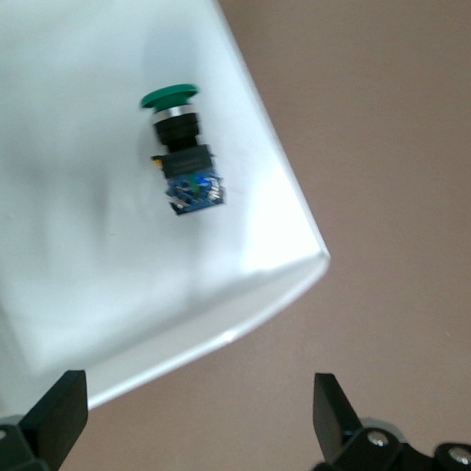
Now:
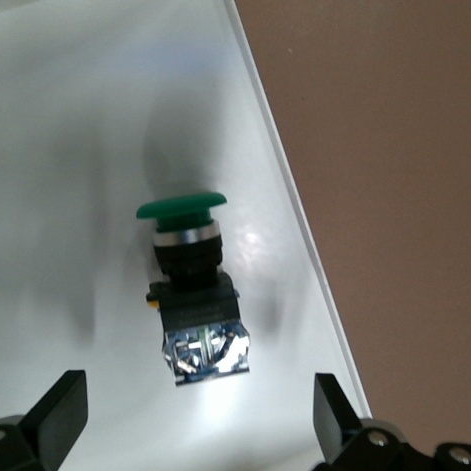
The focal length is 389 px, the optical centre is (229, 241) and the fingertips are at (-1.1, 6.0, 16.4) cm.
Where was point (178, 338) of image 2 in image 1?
[175, 183]
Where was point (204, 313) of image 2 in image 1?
[189, 164]
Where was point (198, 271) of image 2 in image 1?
[182, 136]
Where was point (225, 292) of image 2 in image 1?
[202, 149]
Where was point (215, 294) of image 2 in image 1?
[196, 150]
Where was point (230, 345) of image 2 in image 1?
[210, 186]
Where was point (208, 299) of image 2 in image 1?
[191, 154]
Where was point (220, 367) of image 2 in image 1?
[205, 202]
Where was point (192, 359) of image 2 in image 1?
[186, 198]
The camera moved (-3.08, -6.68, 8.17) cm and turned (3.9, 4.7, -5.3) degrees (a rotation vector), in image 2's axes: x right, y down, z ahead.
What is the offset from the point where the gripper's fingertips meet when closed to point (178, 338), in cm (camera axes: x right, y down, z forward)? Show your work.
Same point in image 1: (175, 183)
Lens distortion: small
With the camera's turn undone = (175, 183) rotated by (-3.9, -4.7, 5.3) degrees = (147, 203)
Parallax in y = 203 - 338 = -135 px
Pixels from centre = 203 - 241 = -38 px
Depth = (focal length × move down - pixels from centre × move ahead) / parallax = (389 × (-6.68) - (-38) × 8.17) / (-135) = (-2598.52 - (-310.46)) / (-135) = -2288.06 / (-135) = 16.9 cm
Right of the camera = (x - centre x) × depth / focal length = (178 - 229) × 16.9 / 389 = -2.2 cm
Down from the camera = (y - centre y) × depth / focal length = (338 - 241) × 16.9 / 389 = 4.2 cm
From the fingertips = (right, down, depth) - fingertips = (-2.2, 4.2, 16.9) - (-1.1, 6.0, 16.4) = (-1.1, -1.8, 0.5) cm
Between the fingers? maybe
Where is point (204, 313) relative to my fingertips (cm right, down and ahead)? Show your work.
Same point in image 1: (189, 164)
Lens distortion: small
With the camera's turn undone = (189, 164) rotated by (-3.9, -4.7, 5.3) degrees = (163, 186)
Parallax in y = 186 - 313 = -127 px
Pixels from centre = 186 - 241 = -55 px
Depth = (focal length × move down - pixels from centre × move ahead) / parallax = (389 × (-6.68) - (-55) × 8.17) / (-127) = (-2598.52 - (-449.35)) / (-127) = -2149.17 / (-127) = 16.9 cm
Right of the camera = (x - centre x) × depth / focal length = (204 - 229) × 16.9 / 389 = -1.1 cm
Down from the camera = (y - centre y) × depth / focal length = (313 - 241) × 16.9 / 389 = 3.1 cm
From the fingertips = (right, down, depth) - fingertips = (-1.1, 3.1, 16.9) - (-1.1, 6.0, 16.4) = (0.0, -2.9, 0.5) cm
Between the fingers? no
